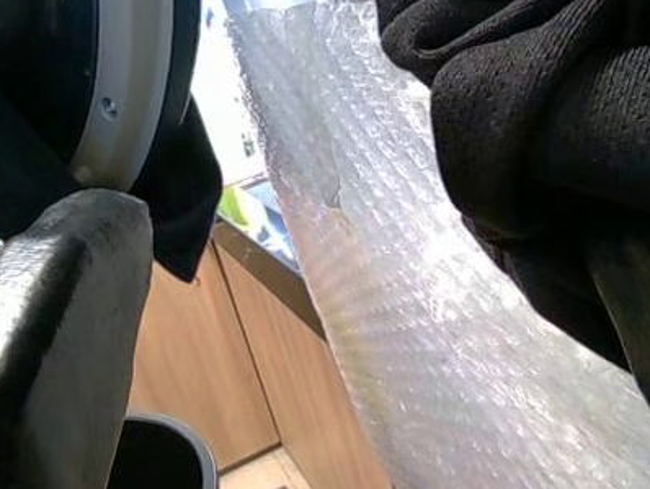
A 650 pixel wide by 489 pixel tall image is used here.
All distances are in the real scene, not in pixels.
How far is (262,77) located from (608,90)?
21.5 cm

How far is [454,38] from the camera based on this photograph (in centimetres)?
8.4

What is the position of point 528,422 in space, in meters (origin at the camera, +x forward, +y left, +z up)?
(0.175, -0.054, -0.047)

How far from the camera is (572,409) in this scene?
0.565 ft

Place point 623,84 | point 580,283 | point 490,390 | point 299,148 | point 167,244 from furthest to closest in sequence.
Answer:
point 167,244 → point 299,148 → point 490,390 → point 580,283 → point 623,84

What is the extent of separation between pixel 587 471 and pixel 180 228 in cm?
23.8

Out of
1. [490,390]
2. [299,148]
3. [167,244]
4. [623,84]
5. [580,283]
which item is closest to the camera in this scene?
[623,84]

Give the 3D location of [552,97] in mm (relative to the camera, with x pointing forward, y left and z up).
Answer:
(67, -23, 15)

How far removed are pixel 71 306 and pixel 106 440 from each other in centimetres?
1.9

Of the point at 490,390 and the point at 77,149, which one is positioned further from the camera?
the point at 77,149

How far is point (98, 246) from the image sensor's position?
0.075m

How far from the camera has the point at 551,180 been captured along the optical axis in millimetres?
71

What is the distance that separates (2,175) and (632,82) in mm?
290

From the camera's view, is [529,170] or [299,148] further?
[299,148]

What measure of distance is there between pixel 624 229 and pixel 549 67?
0.067ft

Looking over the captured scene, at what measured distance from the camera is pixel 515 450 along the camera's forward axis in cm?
18.4

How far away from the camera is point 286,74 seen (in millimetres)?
253

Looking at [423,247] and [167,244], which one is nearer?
[423,247]

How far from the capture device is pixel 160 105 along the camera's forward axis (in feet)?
0.994

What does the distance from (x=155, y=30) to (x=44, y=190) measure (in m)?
0.093

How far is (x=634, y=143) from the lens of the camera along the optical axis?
0.061m

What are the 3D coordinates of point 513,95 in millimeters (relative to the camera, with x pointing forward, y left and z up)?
(68, -19, 15)

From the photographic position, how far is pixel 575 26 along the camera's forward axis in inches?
2.56
